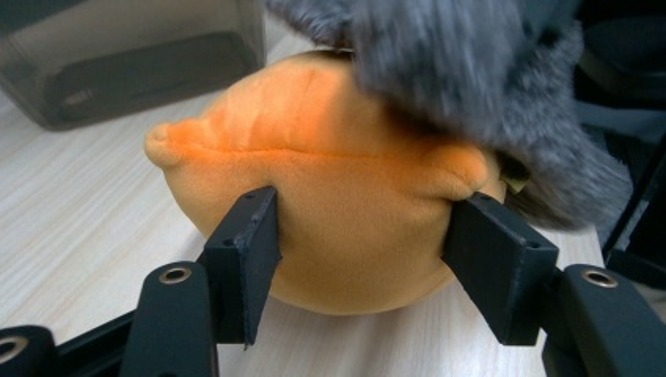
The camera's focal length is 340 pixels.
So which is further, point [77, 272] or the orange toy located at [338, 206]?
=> Point [77, 272]
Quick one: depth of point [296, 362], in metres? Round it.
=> 0.15 metres
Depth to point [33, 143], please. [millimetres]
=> 262 millimetres
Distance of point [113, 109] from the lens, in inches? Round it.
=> 11 inches
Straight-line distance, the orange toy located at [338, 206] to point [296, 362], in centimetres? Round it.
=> 10 centimetres
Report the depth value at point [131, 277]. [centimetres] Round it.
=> 18 centimetres
